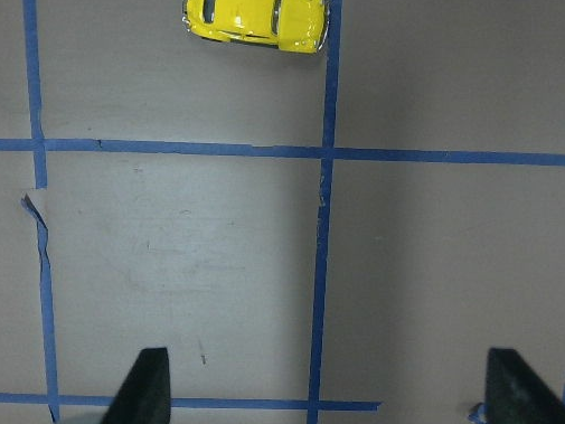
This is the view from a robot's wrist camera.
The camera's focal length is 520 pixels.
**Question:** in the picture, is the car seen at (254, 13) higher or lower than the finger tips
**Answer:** higher

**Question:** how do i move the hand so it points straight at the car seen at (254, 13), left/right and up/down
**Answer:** left by 0.036 metres, up by 0.151 metres

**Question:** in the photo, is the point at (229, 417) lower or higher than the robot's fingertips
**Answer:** lower

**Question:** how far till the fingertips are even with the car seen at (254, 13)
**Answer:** about 0.244 metres

